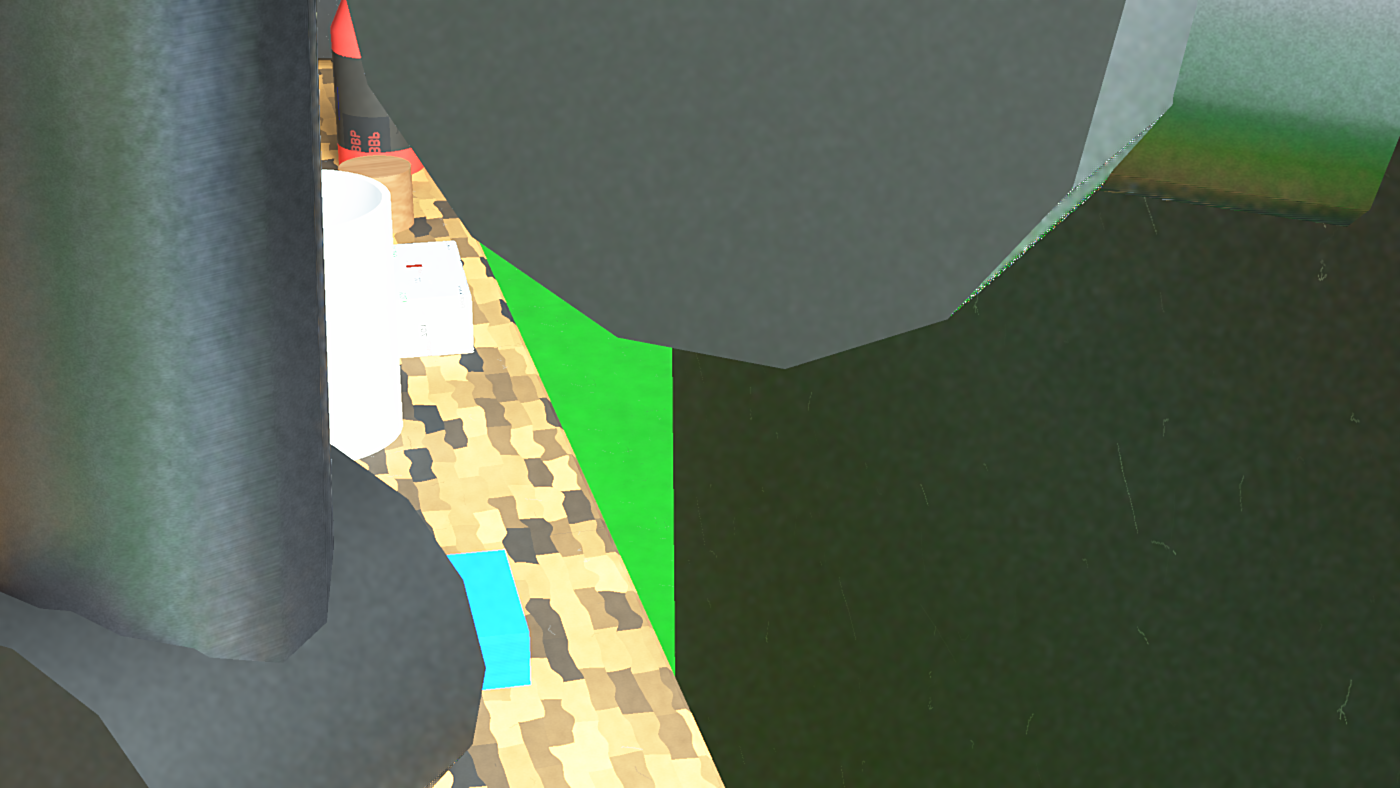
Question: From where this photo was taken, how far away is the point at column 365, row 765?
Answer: About 602 mm.

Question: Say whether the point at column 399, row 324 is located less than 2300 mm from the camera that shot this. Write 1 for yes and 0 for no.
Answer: 1

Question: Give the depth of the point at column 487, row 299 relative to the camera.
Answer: About 1227 mm.

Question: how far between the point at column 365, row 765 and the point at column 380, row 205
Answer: About 474 mm.

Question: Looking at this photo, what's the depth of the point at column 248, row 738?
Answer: About 568 mm.

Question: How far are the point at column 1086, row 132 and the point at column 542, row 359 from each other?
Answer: About 3157 mm.

